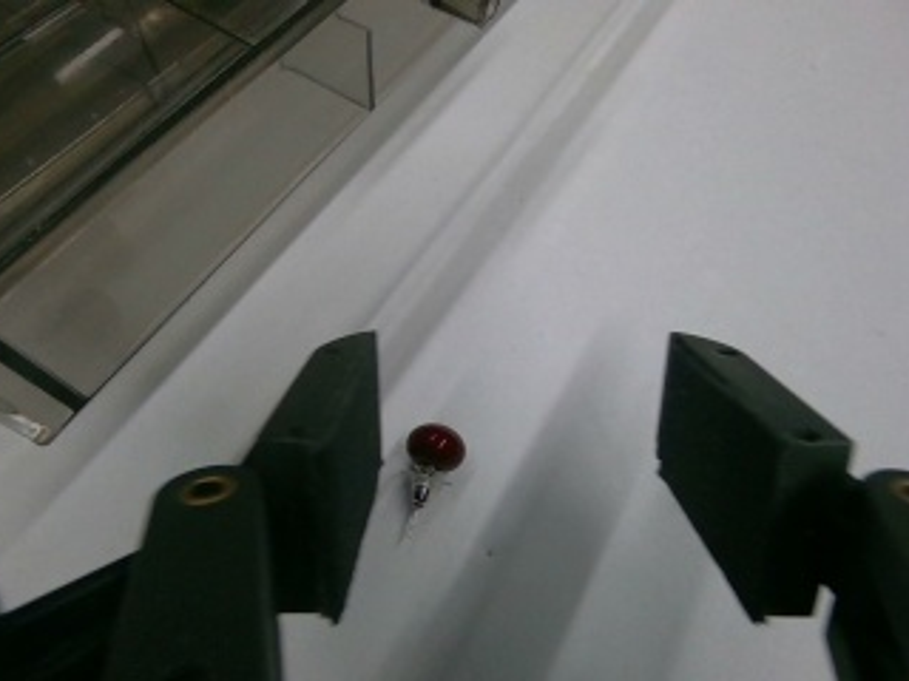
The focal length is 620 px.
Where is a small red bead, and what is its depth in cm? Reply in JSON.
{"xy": [433, 444], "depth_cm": 12.2}
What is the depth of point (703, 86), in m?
0.18
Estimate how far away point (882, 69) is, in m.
0.19
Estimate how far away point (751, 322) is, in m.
0.15
